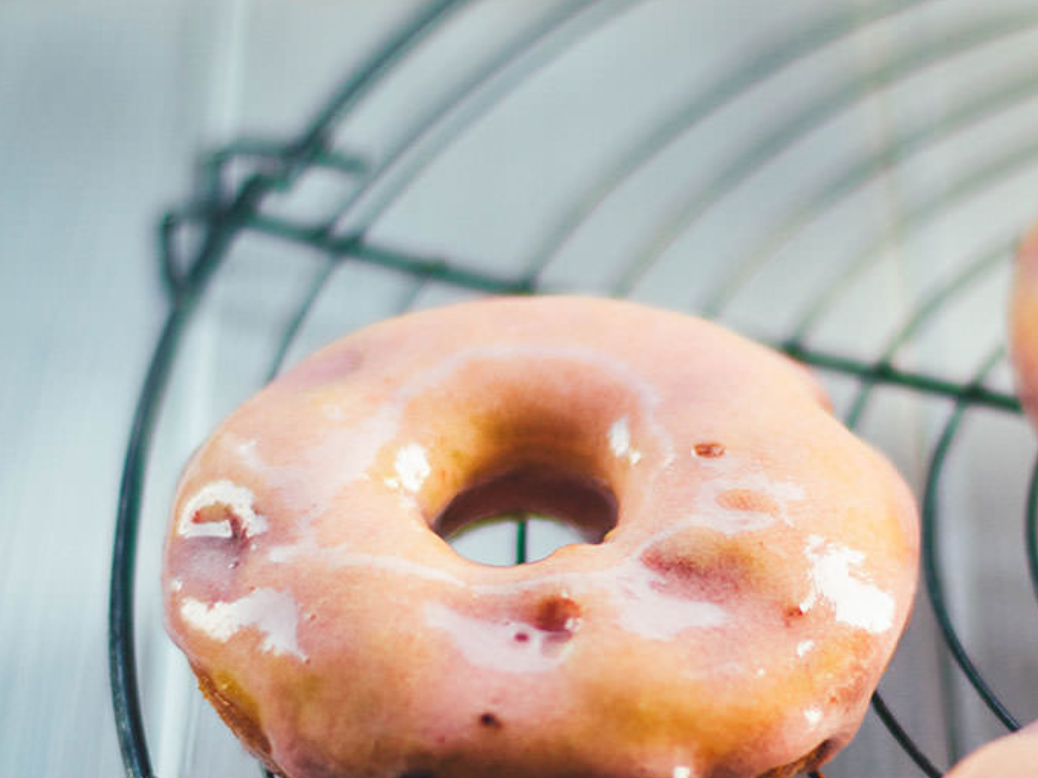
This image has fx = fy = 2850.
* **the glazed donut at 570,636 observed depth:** 31.9 centimetres
